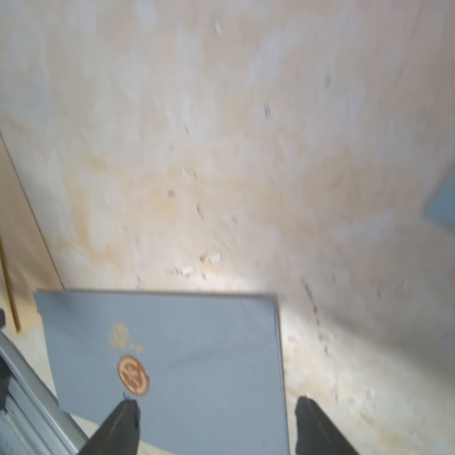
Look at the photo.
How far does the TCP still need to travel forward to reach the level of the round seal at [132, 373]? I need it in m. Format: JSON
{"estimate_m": 0.075}
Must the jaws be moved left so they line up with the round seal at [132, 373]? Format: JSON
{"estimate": true}
